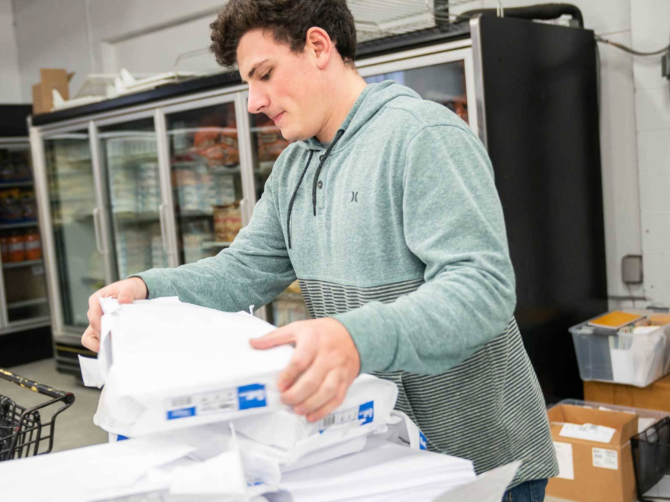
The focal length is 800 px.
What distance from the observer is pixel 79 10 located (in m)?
6.90

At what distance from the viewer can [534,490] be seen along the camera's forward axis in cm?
136

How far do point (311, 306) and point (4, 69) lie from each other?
23.5 ft

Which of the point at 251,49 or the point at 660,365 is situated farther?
the point at 660,365

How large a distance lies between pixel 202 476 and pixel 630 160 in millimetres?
3486

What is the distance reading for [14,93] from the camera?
766cm

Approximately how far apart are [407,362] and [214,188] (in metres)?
4.11

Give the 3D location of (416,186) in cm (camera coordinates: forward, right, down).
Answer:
(114, 11, -9)

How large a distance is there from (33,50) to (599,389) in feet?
19.9

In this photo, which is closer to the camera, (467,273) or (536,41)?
(467,273)

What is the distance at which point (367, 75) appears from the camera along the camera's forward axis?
364 centimetres

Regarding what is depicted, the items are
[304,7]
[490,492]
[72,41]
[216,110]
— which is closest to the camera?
[490,492]

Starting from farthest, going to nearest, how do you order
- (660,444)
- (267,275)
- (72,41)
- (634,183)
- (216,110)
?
(72,41)
(216,110)
(634,183)
(660,444)
(267,275)

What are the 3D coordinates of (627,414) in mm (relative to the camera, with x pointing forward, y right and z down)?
(3327, 1190, 669)

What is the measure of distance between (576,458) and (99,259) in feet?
13.0

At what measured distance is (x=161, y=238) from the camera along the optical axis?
5430mm

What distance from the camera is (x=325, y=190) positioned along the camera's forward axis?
134 cm

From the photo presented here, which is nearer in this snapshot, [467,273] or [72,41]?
[467,273]

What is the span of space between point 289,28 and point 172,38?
5.18 metres

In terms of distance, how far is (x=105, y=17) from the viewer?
261 inches

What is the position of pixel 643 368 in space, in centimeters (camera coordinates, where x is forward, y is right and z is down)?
(341, 128, 49)

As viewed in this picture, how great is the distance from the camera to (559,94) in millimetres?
3674

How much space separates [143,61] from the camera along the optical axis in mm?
6427
